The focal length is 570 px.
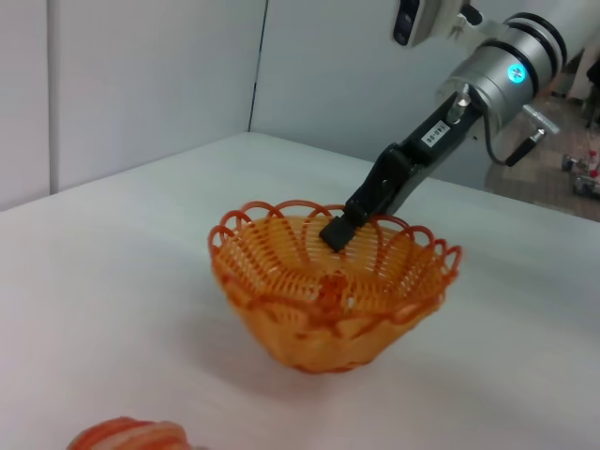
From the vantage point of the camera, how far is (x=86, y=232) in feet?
1.542

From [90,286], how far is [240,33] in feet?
1.572

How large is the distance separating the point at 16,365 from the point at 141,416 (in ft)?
0.257

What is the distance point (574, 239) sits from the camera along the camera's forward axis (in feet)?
2.147

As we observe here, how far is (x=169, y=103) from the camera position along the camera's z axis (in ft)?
2.160

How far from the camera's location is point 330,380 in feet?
1.127

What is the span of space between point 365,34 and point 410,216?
298mm

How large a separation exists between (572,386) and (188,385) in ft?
0.820

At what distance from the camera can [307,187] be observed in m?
0.673

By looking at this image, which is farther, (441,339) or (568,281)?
(568,281)

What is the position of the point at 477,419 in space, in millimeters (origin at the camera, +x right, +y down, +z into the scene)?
(106, 111, 332)

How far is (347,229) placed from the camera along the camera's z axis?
391 millimetres

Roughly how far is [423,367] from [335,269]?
3.40 inches

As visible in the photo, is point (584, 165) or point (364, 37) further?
point (584, 165)

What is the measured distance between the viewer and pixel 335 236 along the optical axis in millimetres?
393

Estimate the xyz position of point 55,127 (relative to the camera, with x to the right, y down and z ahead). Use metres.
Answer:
(-0.210, -0.089, 0.509)

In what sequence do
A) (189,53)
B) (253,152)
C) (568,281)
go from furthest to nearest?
(253,152) → (189,53) → (568,281)

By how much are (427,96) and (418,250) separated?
47.0 cm

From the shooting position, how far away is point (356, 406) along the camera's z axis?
0.326 meters

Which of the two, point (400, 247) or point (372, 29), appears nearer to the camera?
point (400, 247)

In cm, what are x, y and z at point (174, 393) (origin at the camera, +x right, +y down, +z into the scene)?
(-6.4, 9.0, 31.1)

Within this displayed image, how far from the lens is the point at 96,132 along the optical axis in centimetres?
55.9

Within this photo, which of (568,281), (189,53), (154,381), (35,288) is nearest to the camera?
(154,381)
